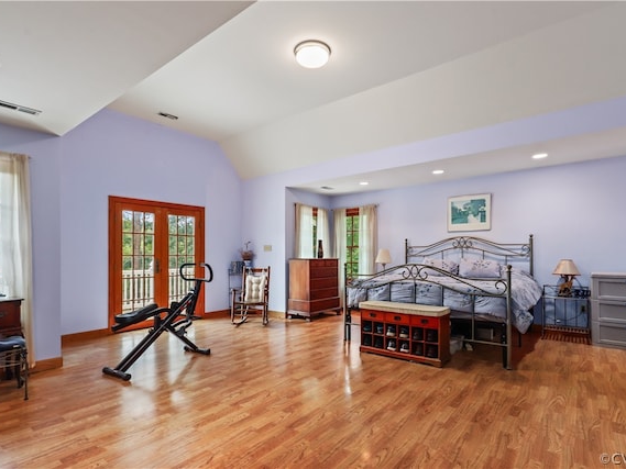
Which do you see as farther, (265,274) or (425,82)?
(265,274)

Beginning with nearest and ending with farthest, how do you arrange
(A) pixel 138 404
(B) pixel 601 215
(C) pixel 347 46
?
(A) pixel 138 404 → (C) pixel 347 46 → (B) pixel 601 215

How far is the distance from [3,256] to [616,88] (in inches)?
254

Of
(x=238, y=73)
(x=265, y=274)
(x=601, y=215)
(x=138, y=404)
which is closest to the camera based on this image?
(x=138, y=404)

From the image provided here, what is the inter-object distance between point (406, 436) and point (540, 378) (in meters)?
1.89

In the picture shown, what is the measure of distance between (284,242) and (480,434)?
4.91m

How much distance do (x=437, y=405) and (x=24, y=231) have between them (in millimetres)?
4250

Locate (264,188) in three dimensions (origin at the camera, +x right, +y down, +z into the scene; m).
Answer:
(-1.00, -0.96, 7.17)

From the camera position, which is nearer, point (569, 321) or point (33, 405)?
point (33, 405)

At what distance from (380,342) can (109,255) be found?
4275mm

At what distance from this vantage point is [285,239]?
678 cm

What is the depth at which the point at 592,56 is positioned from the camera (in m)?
3.34

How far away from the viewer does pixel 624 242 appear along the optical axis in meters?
4.80

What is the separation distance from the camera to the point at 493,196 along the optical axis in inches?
234

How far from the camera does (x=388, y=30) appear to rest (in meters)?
3.17

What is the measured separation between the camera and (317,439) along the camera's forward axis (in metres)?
2.30

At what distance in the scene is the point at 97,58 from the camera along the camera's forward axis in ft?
7.53

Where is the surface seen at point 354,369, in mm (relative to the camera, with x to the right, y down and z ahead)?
(446, 1438, 3656)

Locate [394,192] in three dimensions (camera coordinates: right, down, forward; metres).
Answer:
(1.70, -0.87, 7.18)

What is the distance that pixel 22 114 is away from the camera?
10.8ft

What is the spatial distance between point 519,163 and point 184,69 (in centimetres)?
483

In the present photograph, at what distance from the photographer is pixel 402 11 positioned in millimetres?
2909

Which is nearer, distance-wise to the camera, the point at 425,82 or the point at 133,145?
the point at 425,82
